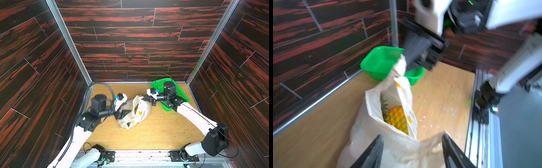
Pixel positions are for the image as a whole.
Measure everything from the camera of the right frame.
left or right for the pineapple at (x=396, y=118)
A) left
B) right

A

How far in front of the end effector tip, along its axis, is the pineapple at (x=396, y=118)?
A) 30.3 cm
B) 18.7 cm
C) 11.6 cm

B

